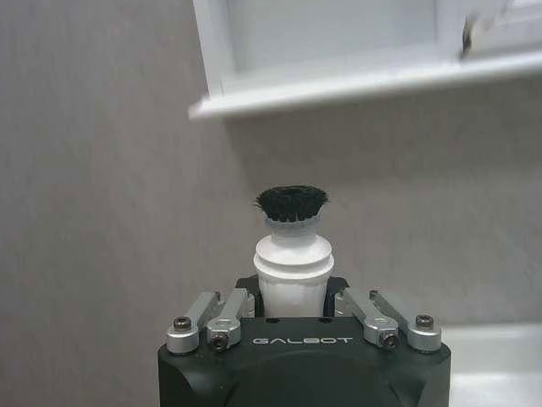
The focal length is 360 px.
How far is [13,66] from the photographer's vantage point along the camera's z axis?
1.740ft

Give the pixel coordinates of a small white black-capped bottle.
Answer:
[293, 253]

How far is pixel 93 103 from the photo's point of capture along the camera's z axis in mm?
527

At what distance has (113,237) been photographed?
0.58 metres

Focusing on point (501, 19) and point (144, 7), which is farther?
point (144, 7)

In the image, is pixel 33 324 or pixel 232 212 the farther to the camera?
pixel 33 324

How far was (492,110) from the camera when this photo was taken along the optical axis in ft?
1.48

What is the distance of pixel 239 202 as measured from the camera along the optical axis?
0.54m

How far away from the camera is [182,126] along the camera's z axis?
51.7cm

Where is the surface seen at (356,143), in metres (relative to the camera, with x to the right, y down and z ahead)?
(0.116, -0.082, 0.487)

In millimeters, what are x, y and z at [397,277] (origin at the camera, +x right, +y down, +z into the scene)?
(187, 109, 529)

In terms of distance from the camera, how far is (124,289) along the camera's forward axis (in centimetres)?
60.8

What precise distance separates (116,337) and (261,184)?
39.2cm

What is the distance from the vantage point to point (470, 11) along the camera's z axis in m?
0.34

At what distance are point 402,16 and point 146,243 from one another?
0.48 m

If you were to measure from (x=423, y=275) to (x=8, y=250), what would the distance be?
2.247 feet

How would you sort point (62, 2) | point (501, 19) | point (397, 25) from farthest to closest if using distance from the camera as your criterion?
point (62, 2), point (397, 25), point (501, 19)

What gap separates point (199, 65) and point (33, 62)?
253 mm
